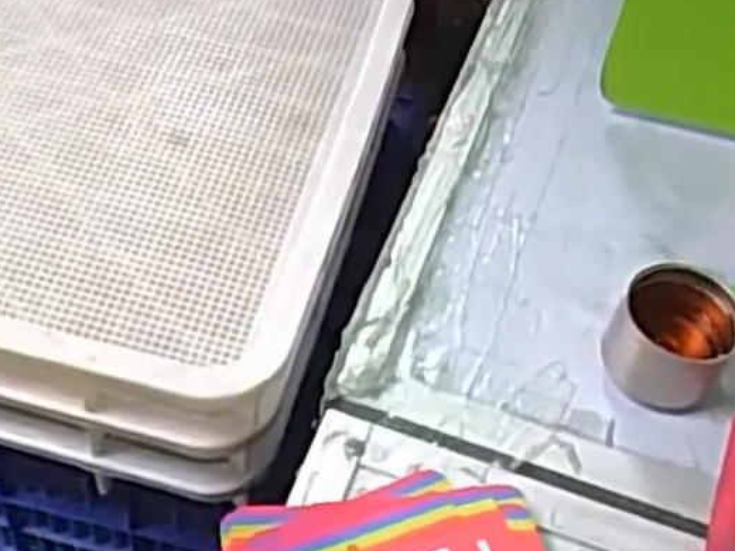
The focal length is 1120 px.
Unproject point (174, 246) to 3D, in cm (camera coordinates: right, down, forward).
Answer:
(-13.3, -2.0, 75.6)

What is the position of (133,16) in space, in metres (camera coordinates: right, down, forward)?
(-0.188, -0.207, 0.882)

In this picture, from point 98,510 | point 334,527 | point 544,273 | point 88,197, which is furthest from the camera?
point 98,510

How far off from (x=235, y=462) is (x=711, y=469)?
30.1 cm

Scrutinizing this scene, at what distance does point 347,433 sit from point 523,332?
0.12 metres

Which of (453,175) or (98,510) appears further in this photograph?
(98,510)

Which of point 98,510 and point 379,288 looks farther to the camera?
point 98,510

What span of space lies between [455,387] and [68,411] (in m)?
0.25

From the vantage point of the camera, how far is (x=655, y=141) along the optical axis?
726mm

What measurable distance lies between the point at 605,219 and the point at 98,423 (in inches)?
13.24

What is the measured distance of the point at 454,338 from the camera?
624mm

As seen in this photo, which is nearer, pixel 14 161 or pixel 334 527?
pixel 334 527

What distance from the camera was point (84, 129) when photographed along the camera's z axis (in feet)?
2.64

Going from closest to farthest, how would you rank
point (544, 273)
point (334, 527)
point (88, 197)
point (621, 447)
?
1. point (334, 527)
2. point (621, 447)
3. point (544, 273)
4. point (88, 197)

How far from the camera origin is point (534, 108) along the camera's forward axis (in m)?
0.73

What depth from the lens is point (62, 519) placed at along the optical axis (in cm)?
93.7

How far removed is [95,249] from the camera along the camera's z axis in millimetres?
747

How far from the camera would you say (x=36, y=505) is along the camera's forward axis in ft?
3.03

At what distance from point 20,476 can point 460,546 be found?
0.49 meters

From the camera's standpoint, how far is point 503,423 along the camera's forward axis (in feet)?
1.94

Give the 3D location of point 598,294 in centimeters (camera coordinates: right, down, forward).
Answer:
(12.9, 1.1, 64.4)

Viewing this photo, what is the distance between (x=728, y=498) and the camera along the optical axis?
560 mm

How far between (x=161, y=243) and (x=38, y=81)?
0.19 meters
